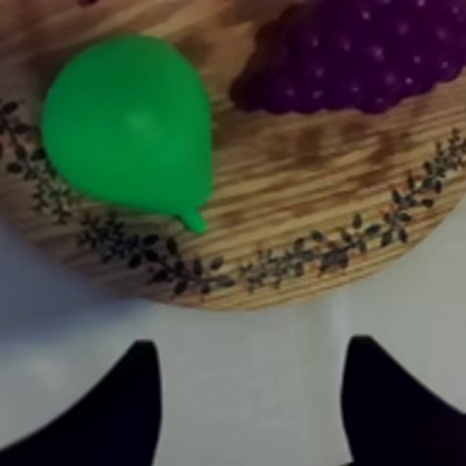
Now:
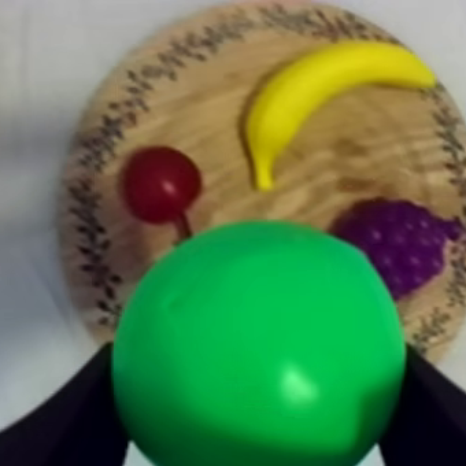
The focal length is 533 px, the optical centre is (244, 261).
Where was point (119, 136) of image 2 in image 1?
out of view
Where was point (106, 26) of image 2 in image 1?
out of view
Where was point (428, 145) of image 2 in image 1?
out of view
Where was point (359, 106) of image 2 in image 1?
out of view
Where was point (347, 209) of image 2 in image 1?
out of view
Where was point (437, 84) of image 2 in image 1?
out of view
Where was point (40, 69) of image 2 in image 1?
out of view
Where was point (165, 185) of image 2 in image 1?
out of view
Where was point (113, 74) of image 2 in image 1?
out of view
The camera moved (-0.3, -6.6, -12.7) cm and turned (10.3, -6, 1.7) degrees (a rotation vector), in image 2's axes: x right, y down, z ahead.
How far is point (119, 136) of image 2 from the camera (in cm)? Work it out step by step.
Same point in image 1: out of view, so can't triangulate
Depth ≈ 35.7 cm
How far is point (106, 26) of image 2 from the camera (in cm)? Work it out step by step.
Same point in image 1: out of view, so can't triangulate
Depth ≈ 35.8 cm
